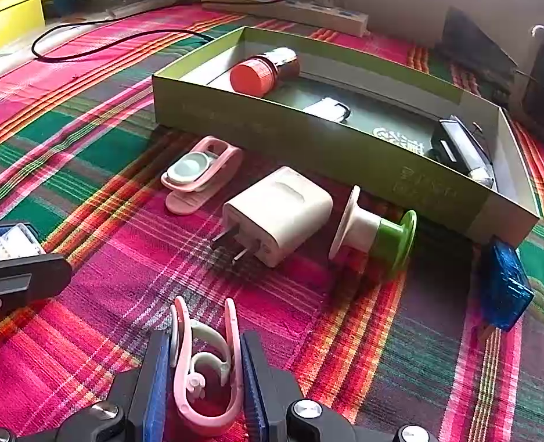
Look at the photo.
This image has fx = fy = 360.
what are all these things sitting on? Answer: they're on a colorful plaid cloth.
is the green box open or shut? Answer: open
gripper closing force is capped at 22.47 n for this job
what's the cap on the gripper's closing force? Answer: 22.47 n
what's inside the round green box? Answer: the green box is actually rectangular, and it holds a few small items, including one with a red-orange end.
I need to know which is nearer the camera, the spot at pixel <270, 323> or the spot at pixel <212, 166>. Answer: the spot at pixel <270, 323>
How much deeper does the spot at pixel <158, 162> sit in the image than the pink clip at <202, 379>? No need to be exact. Answer: ~4 in
